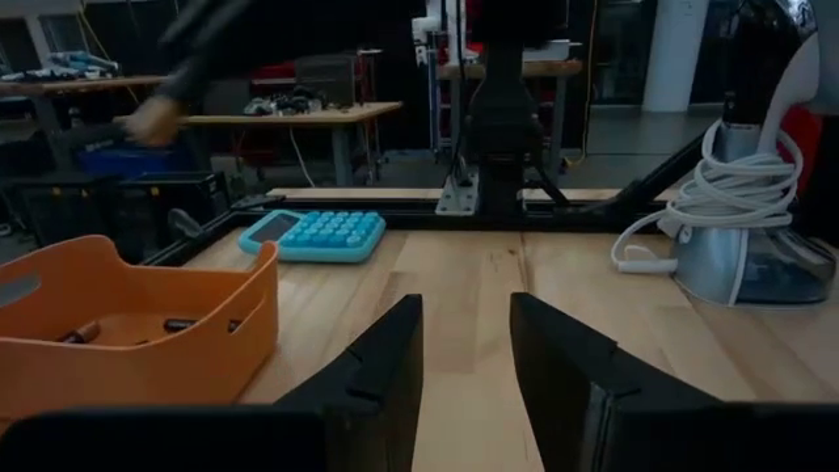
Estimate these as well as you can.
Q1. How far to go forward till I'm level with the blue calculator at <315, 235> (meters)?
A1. That'd be 0.359m.

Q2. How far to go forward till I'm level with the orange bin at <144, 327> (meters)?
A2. That'd be 0.219m.

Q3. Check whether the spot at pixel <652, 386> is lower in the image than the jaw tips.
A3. Yes.

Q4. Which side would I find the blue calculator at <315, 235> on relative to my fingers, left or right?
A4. It's left for the blue calculator at <315, 235>.

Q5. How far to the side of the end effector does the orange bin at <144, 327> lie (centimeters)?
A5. 25.1cm to the left.

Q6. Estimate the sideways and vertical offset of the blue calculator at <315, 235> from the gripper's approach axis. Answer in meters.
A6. Shift 0.133m to the left and 0.105m down.

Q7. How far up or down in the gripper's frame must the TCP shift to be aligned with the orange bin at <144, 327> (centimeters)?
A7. Move 14.0cm down.

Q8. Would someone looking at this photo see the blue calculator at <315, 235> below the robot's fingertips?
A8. No.

